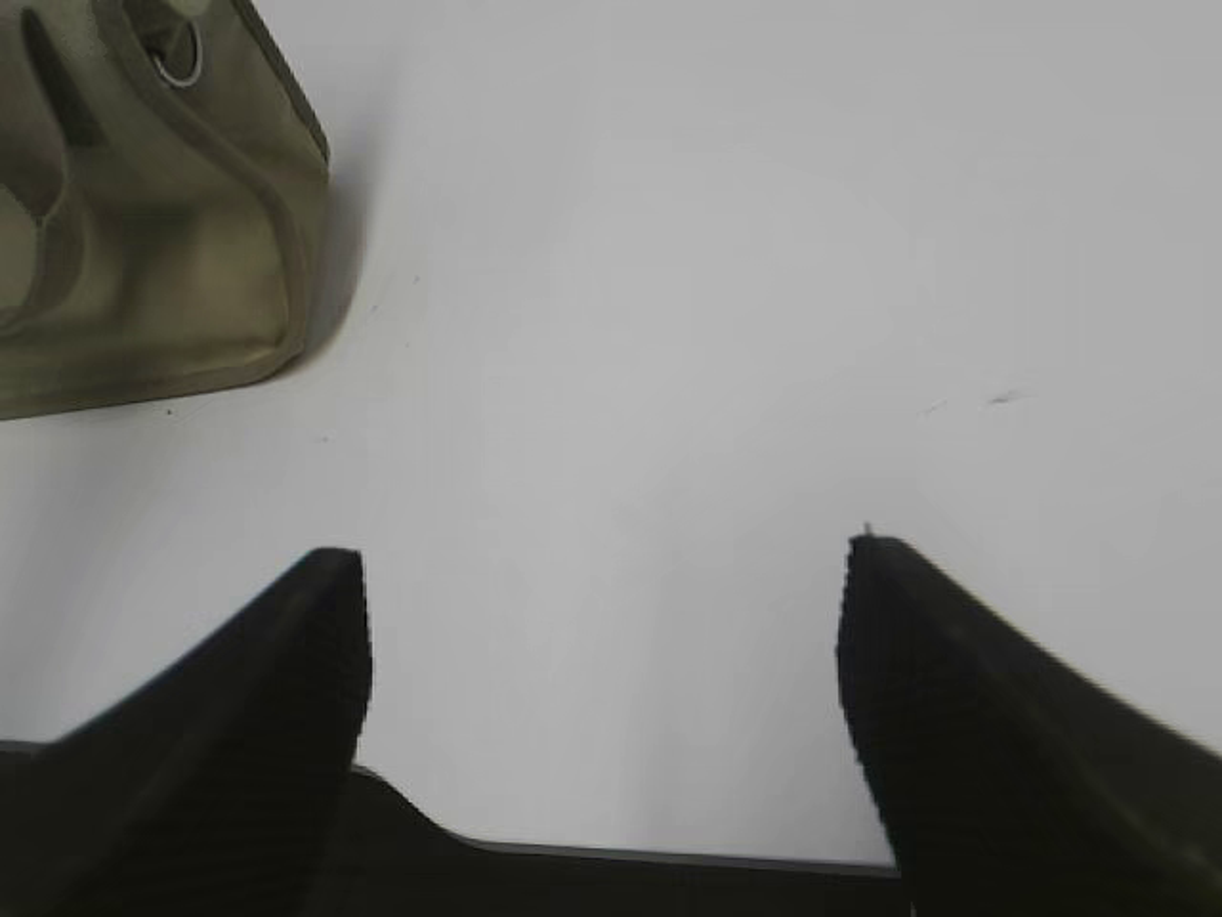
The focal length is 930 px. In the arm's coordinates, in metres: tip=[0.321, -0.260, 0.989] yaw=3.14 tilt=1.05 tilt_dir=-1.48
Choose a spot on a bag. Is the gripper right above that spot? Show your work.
Bag: pixel (163, 144)
Where the gripper would land: (703, 904)
Gap right in the picture ≈ -0.187 m
Gap up in the picture ≈ 0.261 m
Picture right, in the arm's axes = (cos(yaw), sin(yaw)) = (cos(3.14), sin(3.14)) = (-1.000, 0.002)
Picture up, in the arm's axes = (-sin(yaw), cos(yaw)) = (-0.002, -1.000)
Move = gap right · picture right + gap up · picture up = -0.187 · (-1.000, 0.002) + 0.261 · (-0.002, -1.000) = (0.186, -0.261) m
New position = tip + move = (0.321, -0.260) + (0.186, -0.261) = (0.507, -0.521) m
Length of the move = √(0.186² + (-0.261)²) = 0.320 m
Lined up (within 0.02 m)? 0.320 ≥ 0.02, so no
